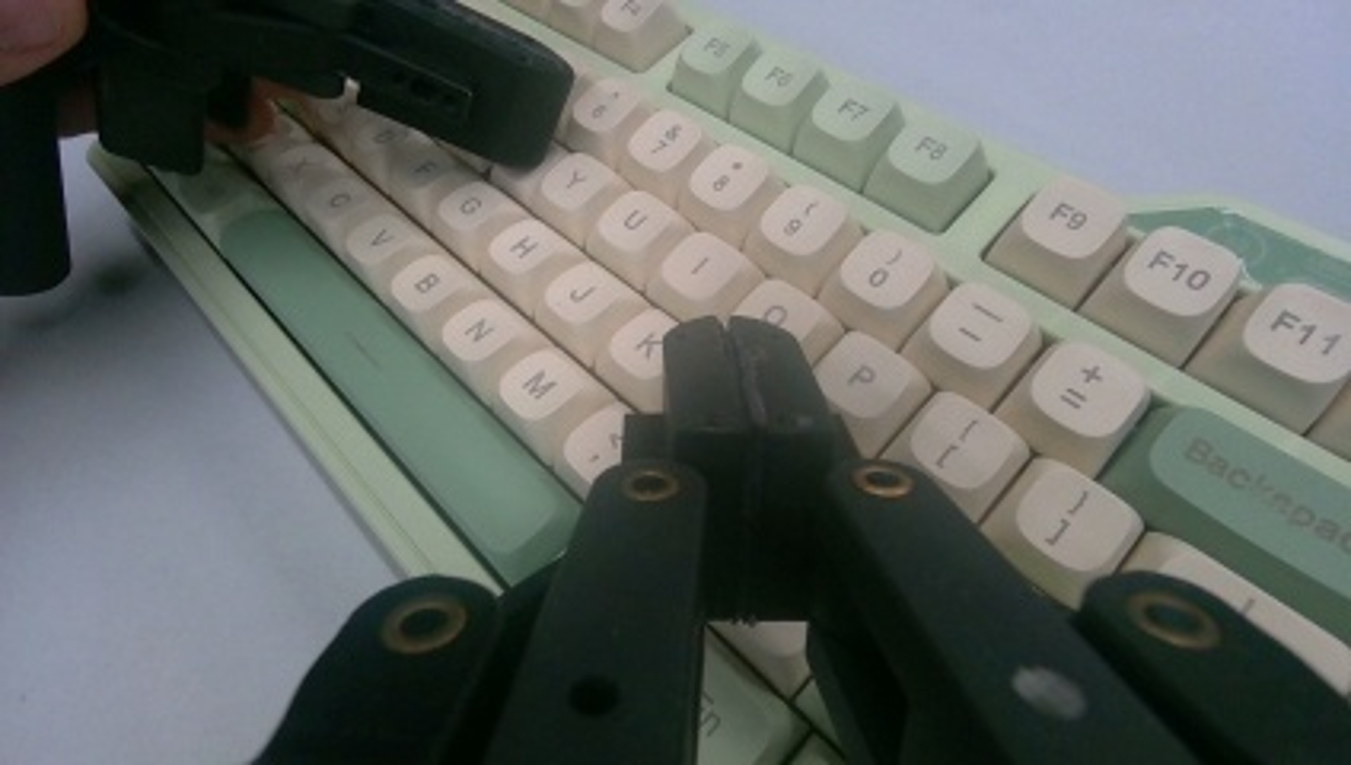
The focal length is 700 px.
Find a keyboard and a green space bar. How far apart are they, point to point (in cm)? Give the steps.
Keyboard: at (1075, 345), depth ≈ 11.0 cm
Green space bar: at (498, 495), depth ≈ 11.8 cm
Difference in the image plane ≈ 9.7 cm
Depth difference = 11.8 − 11.0 = 0.8 cm
Distance = √(difference in the image plane² + depth difference²) = √(9.7² + 0.8²) = 9.7 cm
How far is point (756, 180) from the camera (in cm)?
13.7
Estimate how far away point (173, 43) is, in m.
0.123
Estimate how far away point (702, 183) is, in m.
0.140
